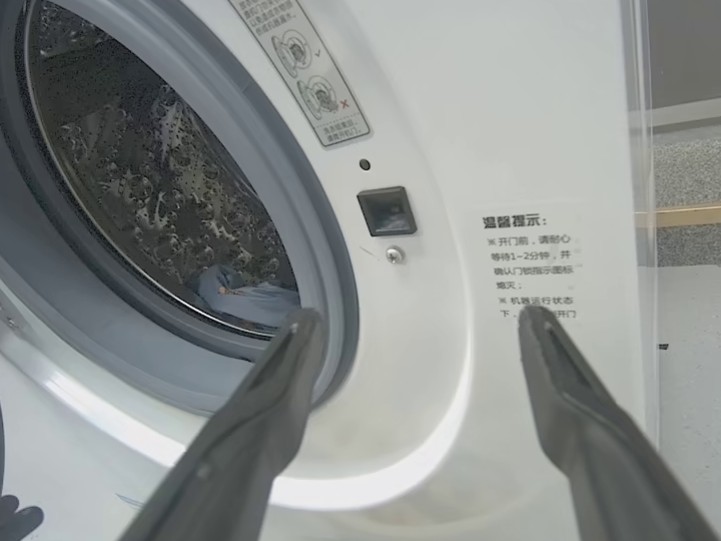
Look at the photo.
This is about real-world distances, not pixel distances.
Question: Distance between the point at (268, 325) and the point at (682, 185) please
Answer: 73.1 centimetres.

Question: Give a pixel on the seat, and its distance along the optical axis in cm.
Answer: Not visible.

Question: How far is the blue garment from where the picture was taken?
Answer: 48.2 centimetres.

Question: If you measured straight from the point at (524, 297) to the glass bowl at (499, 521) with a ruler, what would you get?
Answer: No glass bowl in view.

